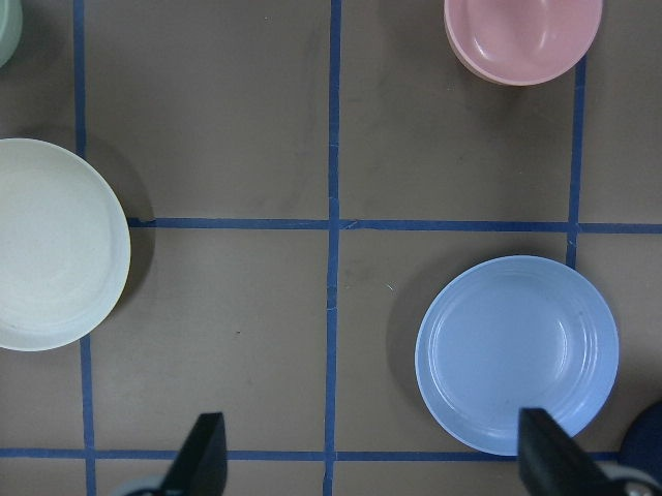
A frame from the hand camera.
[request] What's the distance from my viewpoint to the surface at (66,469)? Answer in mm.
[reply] It's 492 millimeters away.
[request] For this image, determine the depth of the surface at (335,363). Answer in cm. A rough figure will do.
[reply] Roughly 49 centimeters.
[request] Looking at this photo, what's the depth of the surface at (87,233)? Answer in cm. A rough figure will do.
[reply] It's roughly 46 centimeters from the lens.
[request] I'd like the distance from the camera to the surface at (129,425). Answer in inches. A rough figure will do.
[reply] Roughly 19 inches from the viewpoint.
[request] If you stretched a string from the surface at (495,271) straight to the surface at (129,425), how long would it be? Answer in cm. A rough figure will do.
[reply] I'd say 40 centimeters.
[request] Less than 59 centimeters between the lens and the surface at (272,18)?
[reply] Yes.
